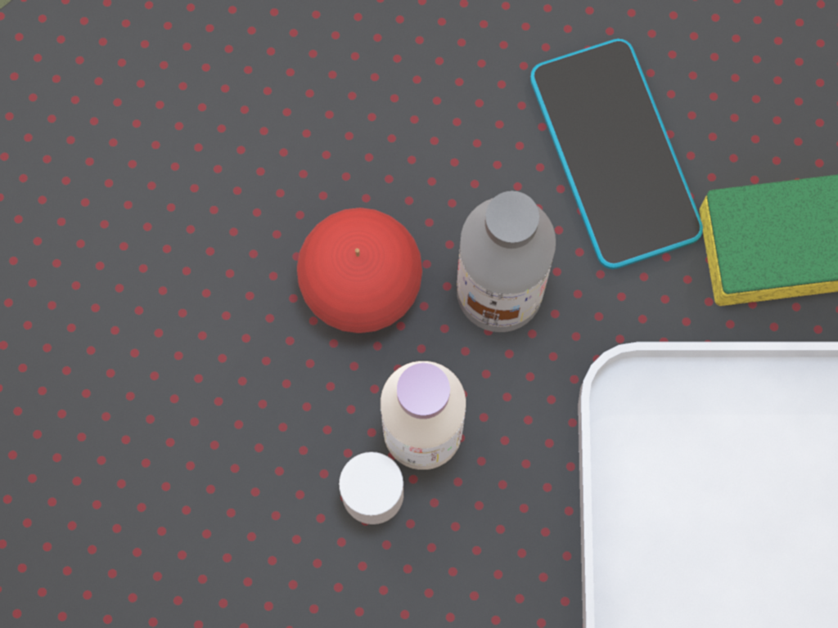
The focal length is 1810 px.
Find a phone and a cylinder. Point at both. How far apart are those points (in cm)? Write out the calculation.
Phone: at (616, 154), depth ~ 118.3 cm
Cylinder: at (371, 487), depth ~ 109.6 cm
Gap in the image plane ~ 26.3 cm
Depth gap = 118.3 - 109.6 = 8.7 cm
Distance = sqrt(gap in the image plane**2 + depth gap**2) = sqrt(26.3**2 + 8.7**2) = 27.7 cm
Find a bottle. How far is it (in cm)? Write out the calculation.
Pixel: (504, 262)
Opposite edges: (459, 257), (550, 265)
Size in pixels = sqrt((550 - 459)**2 + (265 - 257)**2) = 91 px
Actual size ~ 5.3 cm
Depth = focal length * actual size / size in pixels = 1810 * 5.3 / 91 = 105.4 cm
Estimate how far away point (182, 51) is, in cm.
120.9
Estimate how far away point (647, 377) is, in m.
1.153
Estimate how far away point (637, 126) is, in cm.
118.8
